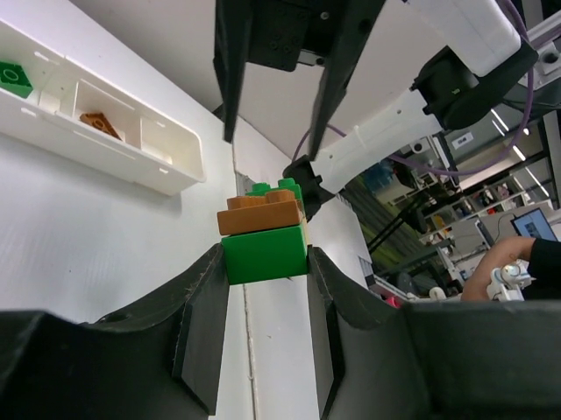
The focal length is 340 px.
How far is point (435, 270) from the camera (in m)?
2.50
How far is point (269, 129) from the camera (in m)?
0.87
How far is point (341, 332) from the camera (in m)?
0.06
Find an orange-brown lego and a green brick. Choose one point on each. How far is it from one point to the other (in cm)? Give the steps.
Orange-brown lego: pixel (275, 210), depth ≈ 13.4 cm
Green brick: pixel (266, 254), depth ≈ 13.4 cm
Difference in the image plane ≈ 1.7 cm
Depth difference = 13.4 - 13.4 = 0.0 cm
Straight-line distance = √(difference in the image plane² + depth difference²) = √(1.7² + 0.0²) = 1.7 cm
